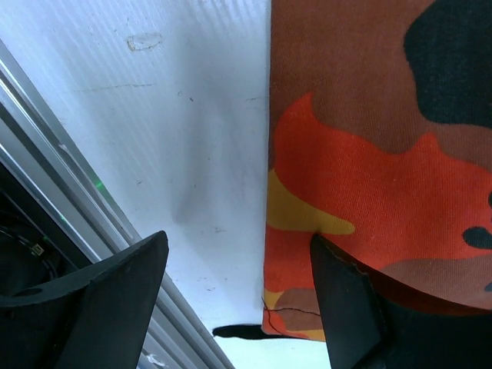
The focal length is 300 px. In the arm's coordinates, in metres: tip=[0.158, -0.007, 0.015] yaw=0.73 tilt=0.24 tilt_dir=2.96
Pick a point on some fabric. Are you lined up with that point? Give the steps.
Fabric: at (381, 82)
Where the gripper would land: (236, 212)
Error right in the image ≈ 0.051 m
Error up in the image ≈ 0.072 m
Image right, in the arm's axes = (cos(yaw), sin(yaw)) = (cos(0.73), sin(0.73)) = (0.745, 0.667)
Image up, in the arm's axes = (-sin(yaw), cos(yaw)) = (-0.667, 0.745)
Move = error right * image right + error up * image up = 0.051 * (0.745, 0.667) + 0.072 * (-0.667, 0.745) = (-0.010, 0.088) m
New position = tip + move = (0.158, -0.007) + (-0.010, 0.088) = (0.148, 0.081) m
Length of the move = sqrt((-0.010)^2 + 0.088^2) = 0.089 m
Lined up (within 0.02 m)? 0.089 >= 0.02, so no
